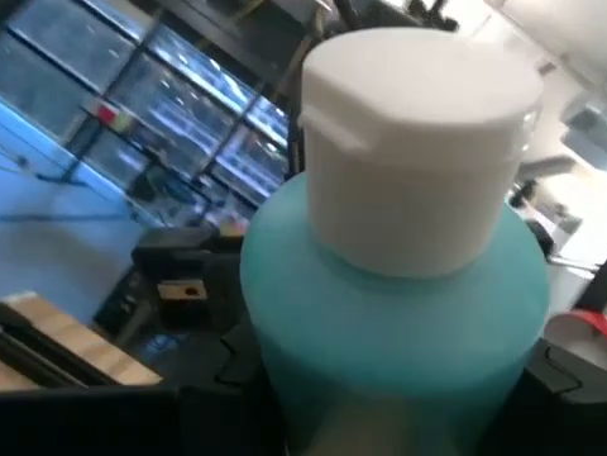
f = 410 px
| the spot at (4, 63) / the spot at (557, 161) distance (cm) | 542 |
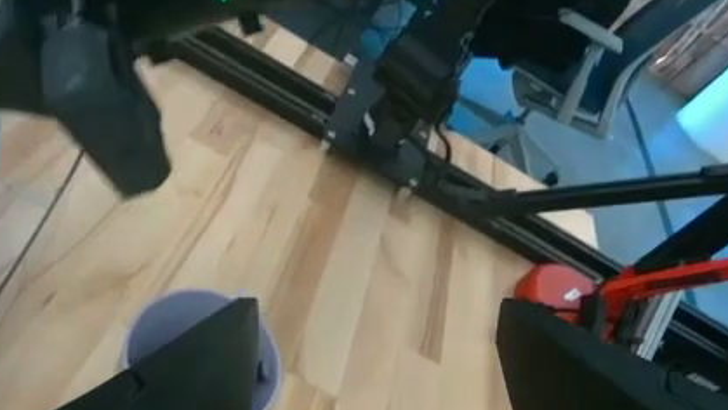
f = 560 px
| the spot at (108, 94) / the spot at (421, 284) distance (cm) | 44 |
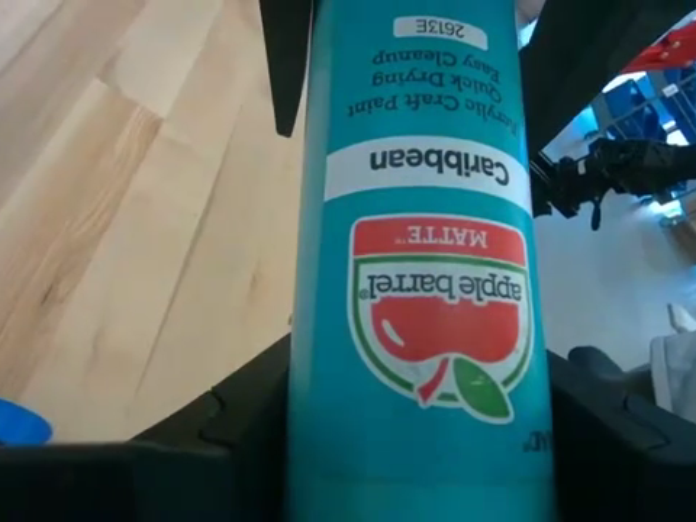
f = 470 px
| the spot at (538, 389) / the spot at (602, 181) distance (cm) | 74 |
